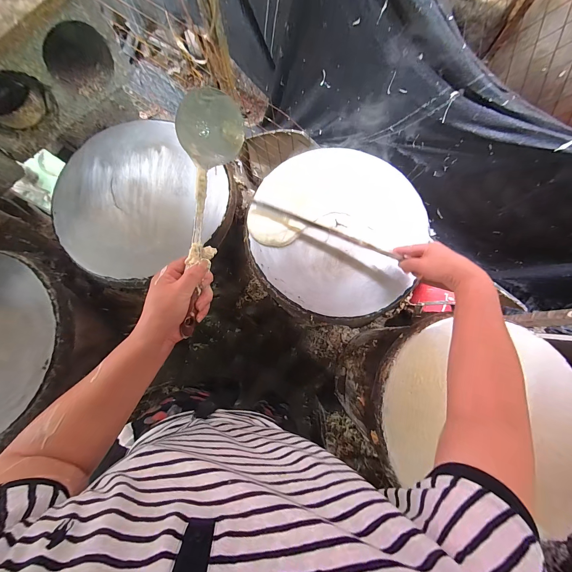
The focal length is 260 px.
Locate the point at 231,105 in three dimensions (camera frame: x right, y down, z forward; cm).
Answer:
(-7.7, -25.6, 36.5)

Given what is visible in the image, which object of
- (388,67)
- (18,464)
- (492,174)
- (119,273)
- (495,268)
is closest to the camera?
(18,464)

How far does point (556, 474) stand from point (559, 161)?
89.6cm

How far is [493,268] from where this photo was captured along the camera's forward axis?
4.633ft

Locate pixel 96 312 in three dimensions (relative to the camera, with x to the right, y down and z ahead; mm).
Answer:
(-454, 63, 616)

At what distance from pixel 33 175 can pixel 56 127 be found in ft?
3.50

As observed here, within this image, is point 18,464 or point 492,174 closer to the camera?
point 18,464

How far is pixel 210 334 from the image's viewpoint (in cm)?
133.6

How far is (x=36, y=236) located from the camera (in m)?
0.74

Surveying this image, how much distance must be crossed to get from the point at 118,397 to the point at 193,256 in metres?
0.19

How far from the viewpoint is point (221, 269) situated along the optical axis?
0.71m

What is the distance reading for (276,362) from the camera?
134.5 cm

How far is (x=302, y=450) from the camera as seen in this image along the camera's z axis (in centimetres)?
32.5

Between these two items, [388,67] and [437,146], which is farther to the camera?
[437,146]

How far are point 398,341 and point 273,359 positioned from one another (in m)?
0.93

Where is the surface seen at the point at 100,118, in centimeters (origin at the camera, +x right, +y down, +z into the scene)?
(-50.3, -45.4, 69.7)

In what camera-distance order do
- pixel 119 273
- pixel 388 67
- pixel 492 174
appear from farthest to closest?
pixel 492 174
pixel 388 67
pixel 119 273

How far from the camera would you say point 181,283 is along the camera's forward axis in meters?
0.32

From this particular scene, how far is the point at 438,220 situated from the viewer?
1445mm

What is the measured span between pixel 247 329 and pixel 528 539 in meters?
1.24

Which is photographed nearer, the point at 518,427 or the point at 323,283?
the point at 518,427

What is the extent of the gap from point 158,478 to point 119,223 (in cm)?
47.9

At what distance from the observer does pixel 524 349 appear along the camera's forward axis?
0.48 metres
